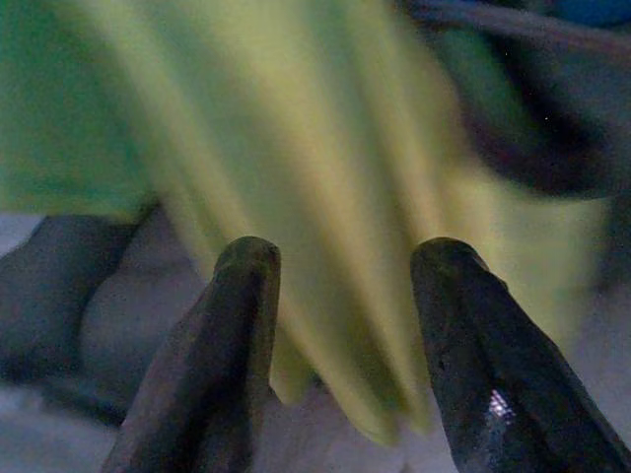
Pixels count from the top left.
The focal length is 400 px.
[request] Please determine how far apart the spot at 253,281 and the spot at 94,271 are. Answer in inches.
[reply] 36.9 inches
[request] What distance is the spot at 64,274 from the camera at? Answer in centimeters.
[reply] 82.8 centimeters
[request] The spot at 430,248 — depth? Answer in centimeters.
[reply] 9.8 centimeters
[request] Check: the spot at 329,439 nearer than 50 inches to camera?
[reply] yes
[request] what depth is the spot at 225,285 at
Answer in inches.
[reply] 2.8 inches
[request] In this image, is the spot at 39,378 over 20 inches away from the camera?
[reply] yes
